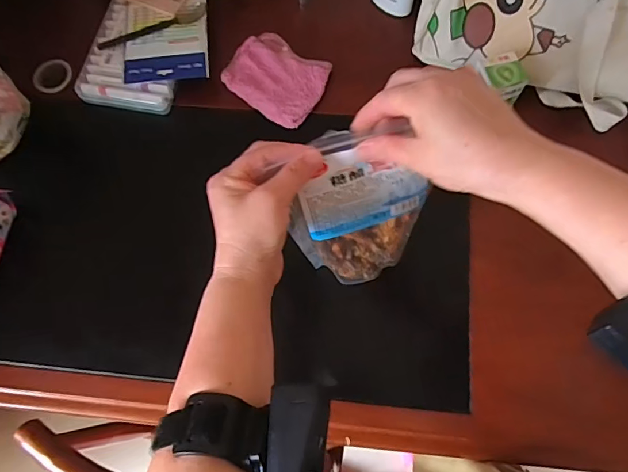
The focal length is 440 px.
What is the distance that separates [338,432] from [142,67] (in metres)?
0.533

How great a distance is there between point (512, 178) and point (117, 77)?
0.549 metres

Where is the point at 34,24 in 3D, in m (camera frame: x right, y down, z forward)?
(-0.417, -0.315, 0.661)

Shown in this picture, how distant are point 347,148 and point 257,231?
4.04 inches

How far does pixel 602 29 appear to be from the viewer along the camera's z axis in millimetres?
524

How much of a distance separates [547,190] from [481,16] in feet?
1.291

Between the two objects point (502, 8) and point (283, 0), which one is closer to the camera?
point (502, 8)

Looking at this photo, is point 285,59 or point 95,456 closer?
point 95,456

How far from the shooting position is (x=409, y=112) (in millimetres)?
306

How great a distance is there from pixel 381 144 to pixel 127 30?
480mm

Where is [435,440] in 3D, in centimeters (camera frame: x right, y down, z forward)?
(13.6, 23.0, 49.8)

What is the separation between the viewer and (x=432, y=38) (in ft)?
1.919

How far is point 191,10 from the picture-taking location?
0.617 meters

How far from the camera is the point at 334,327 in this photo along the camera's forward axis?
2.386ft

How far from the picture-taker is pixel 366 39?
0.659 m

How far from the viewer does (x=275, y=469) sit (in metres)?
0.249

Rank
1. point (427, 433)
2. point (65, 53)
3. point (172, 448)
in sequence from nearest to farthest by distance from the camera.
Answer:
point (172, 448)
point (427, 433)
point (65, 53)

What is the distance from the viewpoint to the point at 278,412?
26.6cm

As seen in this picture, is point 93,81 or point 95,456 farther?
point 93,81

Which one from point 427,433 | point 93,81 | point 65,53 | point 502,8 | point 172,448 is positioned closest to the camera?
point 172,448

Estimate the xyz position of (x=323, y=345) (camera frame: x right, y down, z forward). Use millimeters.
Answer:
(16, 179, 729)

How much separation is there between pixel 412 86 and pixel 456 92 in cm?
3.0

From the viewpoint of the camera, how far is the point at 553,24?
1.799 ft
